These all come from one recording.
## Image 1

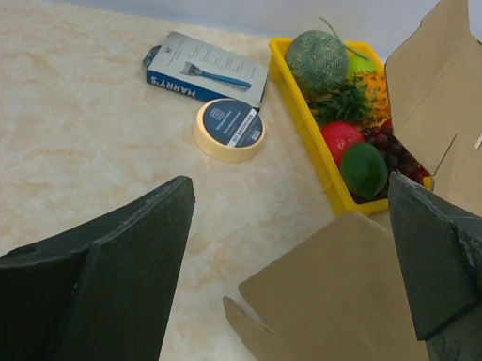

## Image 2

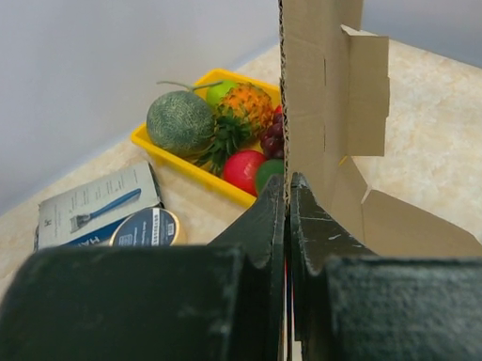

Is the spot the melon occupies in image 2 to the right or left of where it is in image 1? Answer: left
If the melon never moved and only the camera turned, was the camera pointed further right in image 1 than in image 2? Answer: no
